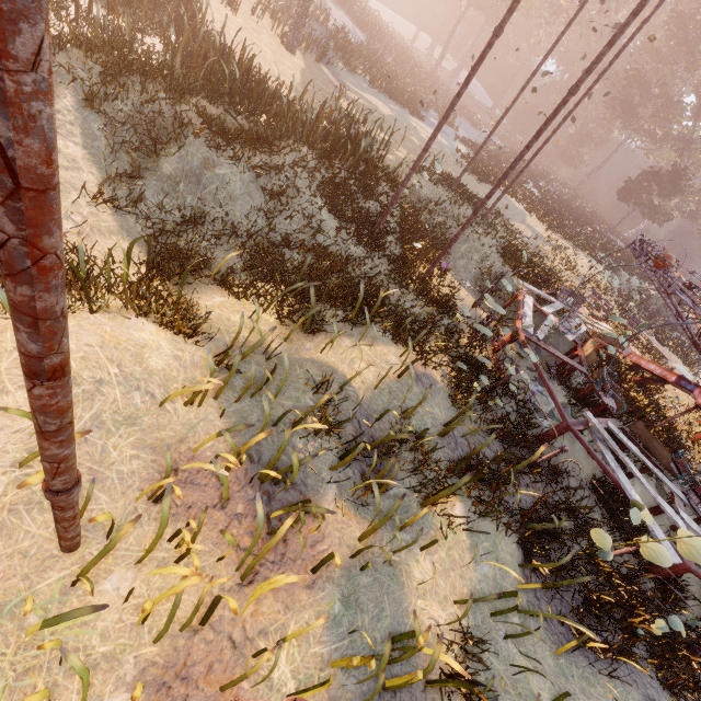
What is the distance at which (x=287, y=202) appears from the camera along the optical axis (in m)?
8.73

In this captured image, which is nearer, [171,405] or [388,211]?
[171,405]

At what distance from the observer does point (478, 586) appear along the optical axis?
5.44 meters

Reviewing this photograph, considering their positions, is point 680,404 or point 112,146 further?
point 680,404

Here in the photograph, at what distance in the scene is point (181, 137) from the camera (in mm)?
7594

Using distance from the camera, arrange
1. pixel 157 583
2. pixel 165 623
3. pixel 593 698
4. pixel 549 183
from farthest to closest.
pixel 549 183
pixel 593 698
pixel 157 583
pixel 165 623

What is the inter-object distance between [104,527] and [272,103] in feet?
41.1

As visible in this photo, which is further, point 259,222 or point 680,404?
point 680,404

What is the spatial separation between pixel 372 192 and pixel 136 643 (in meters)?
11.4

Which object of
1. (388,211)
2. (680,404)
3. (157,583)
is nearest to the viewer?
(157,583)

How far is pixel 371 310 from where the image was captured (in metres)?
8.24

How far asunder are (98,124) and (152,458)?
23.1 ft

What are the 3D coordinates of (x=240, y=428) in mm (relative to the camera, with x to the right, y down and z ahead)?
(-1277, 909, 4066)

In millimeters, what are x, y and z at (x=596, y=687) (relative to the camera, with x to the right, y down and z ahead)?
(3746, 5131, 5340)

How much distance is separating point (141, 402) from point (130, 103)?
6.85m

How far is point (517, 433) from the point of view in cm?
811

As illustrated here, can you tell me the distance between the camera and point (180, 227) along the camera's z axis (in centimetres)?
763

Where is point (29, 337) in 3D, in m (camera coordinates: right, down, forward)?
(-1.17, -0.05, 1.27)

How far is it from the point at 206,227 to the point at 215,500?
6.04 m

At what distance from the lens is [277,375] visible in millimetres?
6160

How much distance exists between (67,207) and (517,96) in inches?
635

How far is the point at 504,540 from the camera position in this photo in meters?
6.16

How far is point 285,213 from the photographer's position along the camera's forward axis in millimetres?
9102
